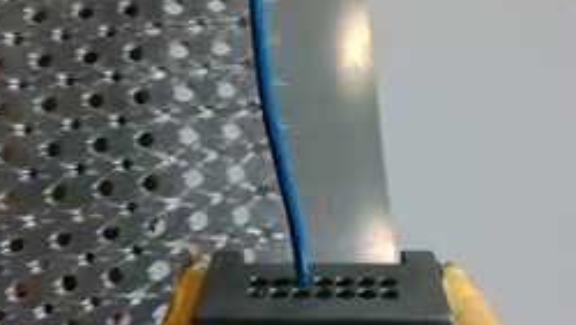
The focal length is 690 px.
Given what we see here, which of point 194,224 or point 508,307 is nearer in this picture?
point 194,224

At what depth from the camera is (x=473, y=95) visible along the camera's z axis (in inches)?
13.81

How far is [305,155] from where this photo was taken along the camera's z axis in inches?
12.96

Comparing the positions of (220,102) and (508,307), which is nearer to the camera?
(220,102)

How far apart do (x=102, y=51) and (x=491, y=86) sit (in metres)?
0.19

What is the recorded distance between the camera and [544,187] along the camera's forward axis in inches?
13.94

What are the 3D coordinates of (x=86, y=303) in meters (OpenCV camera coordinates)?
(-0.089, 0.062, 0.309)

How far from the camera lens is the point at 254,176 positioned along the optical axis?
1.065 ft

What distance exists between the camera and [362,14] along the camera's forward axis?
0.34 m

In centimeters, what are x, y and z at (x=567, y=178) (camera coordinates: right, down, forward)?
(14.5, 0.8, 35.6)

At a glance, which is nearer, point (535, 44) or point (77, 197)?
point (77, 197)

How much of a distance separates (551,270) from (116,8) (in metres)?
0.25

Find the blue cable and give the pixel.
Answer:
(273, 97)

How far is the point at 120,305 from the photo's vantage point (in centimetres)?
31.1

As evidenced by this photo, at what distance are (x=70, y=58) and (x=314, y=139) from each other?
116 millimetres

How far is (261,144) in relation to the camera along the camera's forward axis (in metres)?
0.33

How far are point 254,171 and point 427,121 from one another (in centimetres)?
9.2

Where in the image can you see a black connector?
(323, 293)

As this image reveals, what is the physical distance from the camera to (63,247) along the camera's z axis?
0.31 meters
